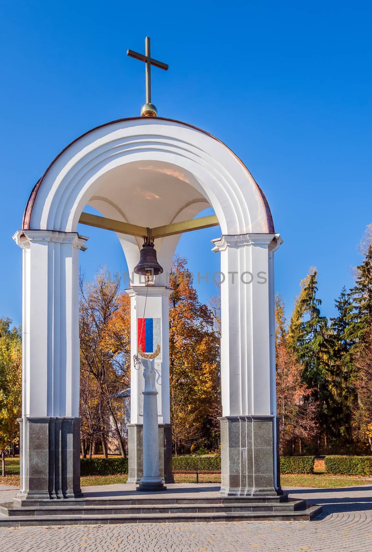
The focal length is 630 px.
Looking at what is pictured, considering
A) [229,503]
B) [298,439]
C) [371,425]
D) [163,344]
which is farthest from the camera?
[298,439]

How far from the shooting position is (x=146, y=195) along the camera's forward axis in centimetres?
1436

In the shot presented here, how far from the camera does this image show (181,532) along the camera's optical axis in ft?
30.5

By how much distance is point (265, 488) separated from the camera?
10.8m

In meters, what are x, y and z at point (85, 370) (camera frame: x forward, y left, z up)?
(30.58, 4.90, -4.60)

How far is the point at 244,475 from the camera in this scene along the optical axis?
10891 mm

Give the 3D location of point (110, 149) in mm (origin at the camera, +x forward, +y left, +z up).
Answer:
(12070, 1448, 2428)

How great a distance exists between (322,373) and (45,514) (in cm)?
2744

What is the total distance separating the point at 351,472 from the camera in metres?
25.6

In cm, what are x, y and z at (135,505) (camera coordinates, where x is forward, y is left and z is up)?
(1045, 84, -383)

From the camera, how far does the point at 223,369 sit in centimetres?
1168

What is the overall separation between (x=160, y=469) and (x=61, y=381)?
4.05m

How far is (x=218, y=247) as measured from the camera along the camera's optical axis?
39.4 feet

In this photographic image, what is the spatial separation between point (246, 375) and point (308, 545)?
350 cm

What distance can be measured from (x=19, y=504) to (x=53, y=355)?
2.55 metres

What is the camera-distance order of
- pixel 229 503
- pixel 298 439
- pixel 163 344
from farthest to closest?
pixel 298 439
pixel 163 344
pixel 229 503

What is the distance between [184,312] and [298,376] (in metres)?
7.73

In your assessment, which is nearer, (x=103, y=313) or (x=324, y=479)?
(x=324, y=479)

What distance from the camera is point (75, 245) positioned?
11734 mm

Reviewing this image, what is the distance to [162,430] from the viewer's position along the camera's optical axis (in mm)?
14180

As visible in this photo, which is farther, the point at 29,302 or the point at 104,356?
the point at 104,356

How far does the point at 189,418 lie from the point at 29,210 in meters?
20.5

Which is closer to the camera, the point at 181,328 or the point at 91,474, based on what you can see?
the point at 91,474
